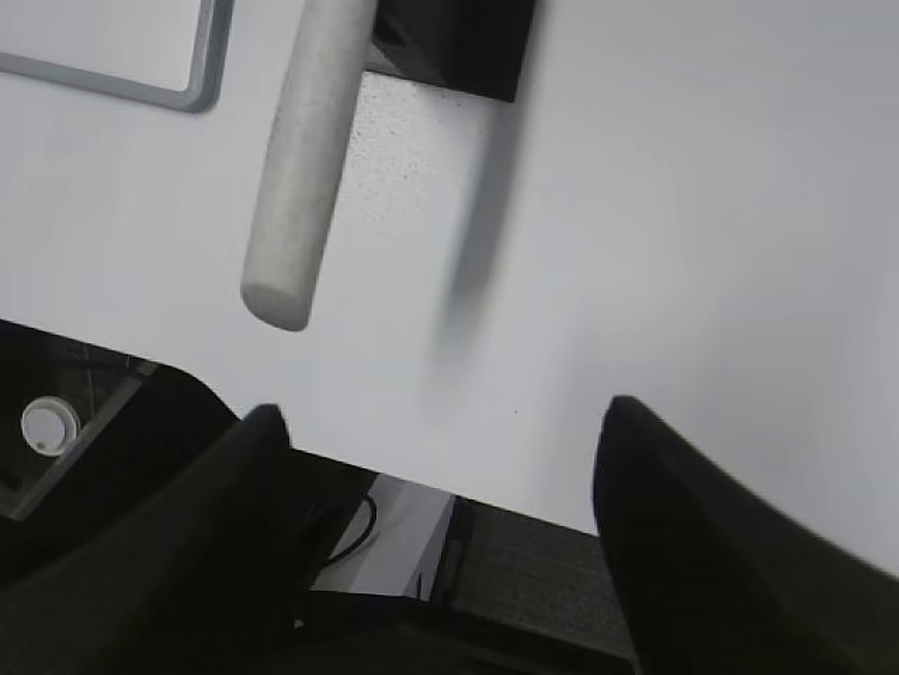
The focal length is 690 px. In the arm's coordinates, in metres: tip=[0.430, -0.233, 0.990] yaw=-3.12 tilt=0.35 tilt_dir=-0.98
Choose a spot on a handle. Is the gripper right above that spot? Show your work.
Handle: at (316, 106)
Spot straight below the gripper: (522, 309)
Error right in the picture ≈ -0.043 m
Error up in the picture ≈ 0.070 m
Picture right, in the arm's axes = (cos(yaw), sin(yaw)) = (cos(-3.12), sin(-3.12)) = (-1.000, -0.022)
Picture up, in the arm's axes = (-sin(yaw), cos(yaw)) = (0.022, -1.000)
Move = error right × picture right + error up × picture up = -0.043 × (-1.000, -0.022) + 0.070 × (0.022, -1.000) = (0.045, -0.069) m
New position = tip + move = (0.430, -0.233) + (0.045, -0.069) = (0.475, -0.302) m
Distance to move = √(0.045² + (-0.069)²) = 0.082 m
Lined up (within 0.02 m)? 0.082 ≥ 0.02, so no
